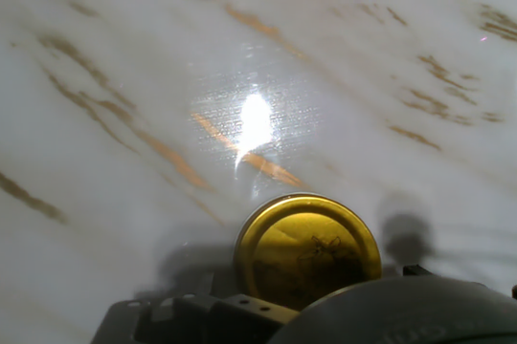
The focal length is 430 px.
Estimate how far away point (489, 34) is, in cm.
22.9
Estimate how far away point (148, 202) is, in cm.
22.1
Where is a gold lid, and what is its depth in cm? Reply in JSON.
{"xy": [306, 248], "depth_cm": 21.0}
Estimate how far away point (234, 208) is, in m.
0.222
